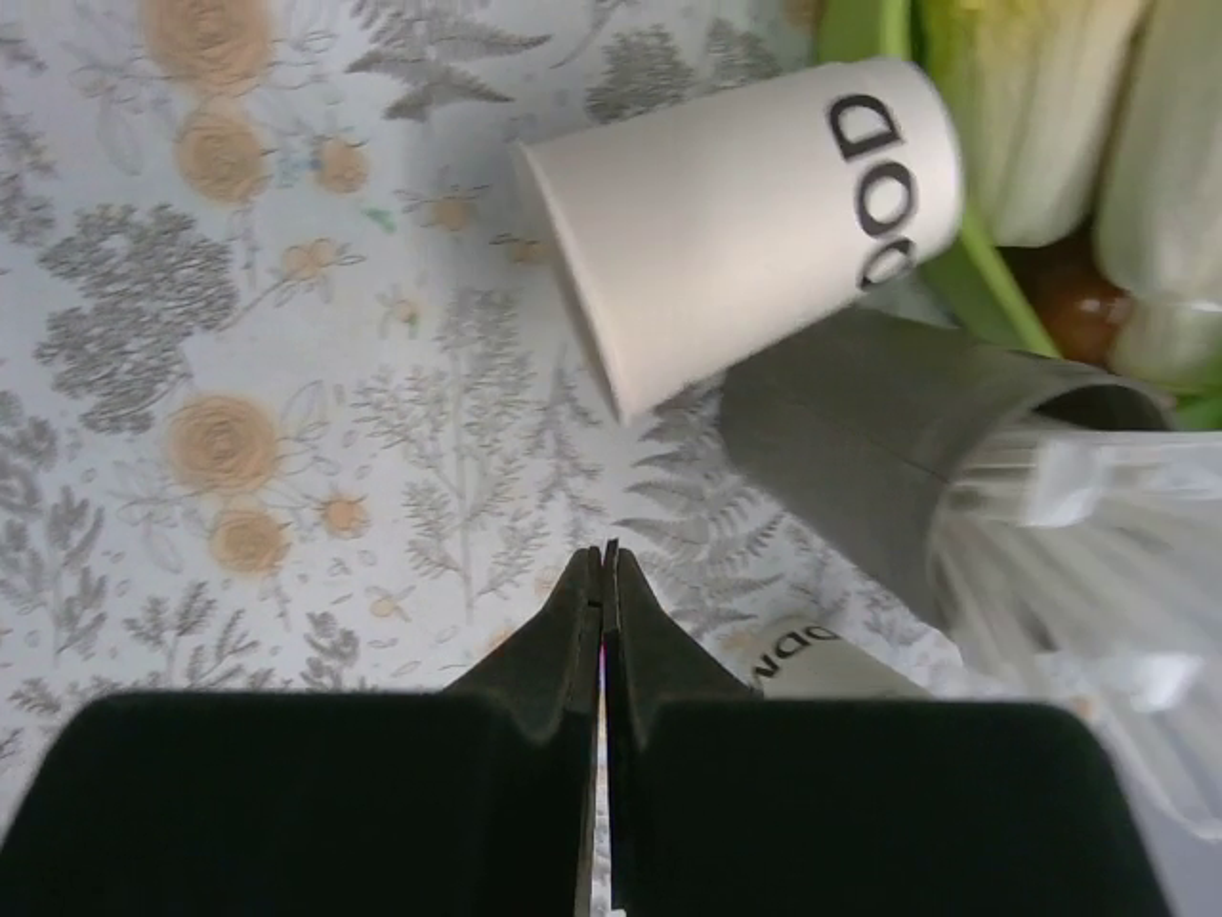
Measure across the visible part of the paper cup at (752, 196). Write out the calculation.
Actual size ≈ 6.6 cm
Edge pixels: (713, 96), (802, 326)
Apparent size = √((802 - 713)² + (326 - 96)²) = 247 px
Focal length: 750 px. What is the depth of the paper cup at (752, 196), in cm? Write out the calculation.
Depth = focal length · actual size / apparent size = 750 · 6.6 / 247 = 20.0 cm
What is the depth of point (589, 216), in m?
0.175
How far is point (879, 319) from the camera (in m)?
0.323
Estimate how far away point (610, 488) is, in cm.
36.1
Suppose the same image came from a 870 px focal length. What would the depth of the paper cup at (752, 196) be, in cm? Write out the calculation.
Depth = focal length · actual size / apparent size = 870 · 6.6 / 247 = 23.2 cm
